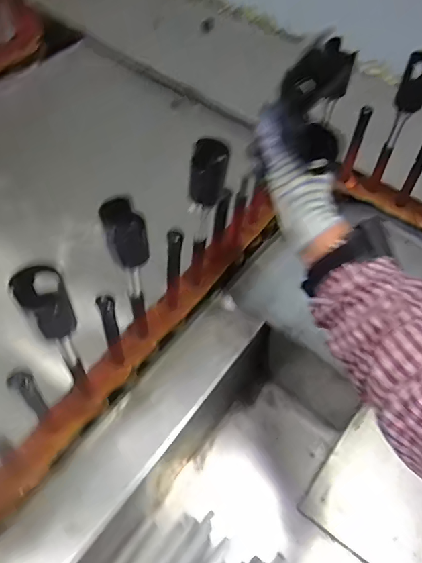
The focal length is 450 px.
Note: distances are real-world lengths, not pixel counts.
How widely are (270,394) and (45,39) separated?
34.63 inches

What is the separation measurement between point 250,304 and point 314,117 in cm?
28.3

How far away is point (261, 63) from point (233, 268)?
1.726ft

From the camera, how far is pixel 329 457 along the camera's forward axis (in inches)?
28.11

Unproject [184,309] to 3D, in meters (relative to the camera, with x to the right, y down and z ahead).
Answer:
(-0.036, 0.040, 0.632)

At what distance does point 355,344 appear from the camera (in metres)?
0.410

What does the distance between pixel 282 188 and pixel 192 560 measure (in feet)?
1.547

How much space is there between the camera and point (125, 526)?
2.126ft

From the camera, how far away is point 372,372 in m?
0.399

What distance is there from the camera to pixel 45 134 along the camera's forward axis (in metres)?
0.947

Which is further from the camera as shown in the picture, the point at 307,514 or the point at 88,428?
the point at 307,514

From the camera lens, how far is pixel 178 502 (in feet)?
2.207

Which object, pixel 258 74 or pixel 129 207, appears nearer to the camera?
pixel 129 207

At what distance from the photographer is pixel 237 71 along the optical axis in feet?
3.376

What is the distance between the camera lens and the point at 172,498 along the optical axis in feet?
2.210

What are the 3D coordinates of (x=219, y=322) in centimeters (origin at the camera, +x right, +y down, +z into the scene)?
(1.3, 5.9, 65.2)

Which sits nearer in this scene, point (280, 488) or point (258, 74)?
point (280, 488)

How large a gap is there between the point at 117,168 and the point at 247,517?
710 mm

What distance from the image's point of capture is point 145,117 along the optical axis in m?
0.952

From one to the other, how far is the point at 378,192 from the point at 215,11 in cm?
58.4

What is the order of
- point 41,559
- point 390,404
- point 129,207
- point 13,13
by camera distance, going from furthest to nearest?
1. point 13,13
2. point 41,559
3. point 129,207
4. point 390,404

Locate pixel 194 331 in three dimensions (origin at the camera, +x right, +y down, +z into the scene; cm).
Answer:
(-2.3, 7.2, 65.7)

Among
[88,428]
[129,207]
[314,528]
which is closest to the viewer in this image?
[129,207]
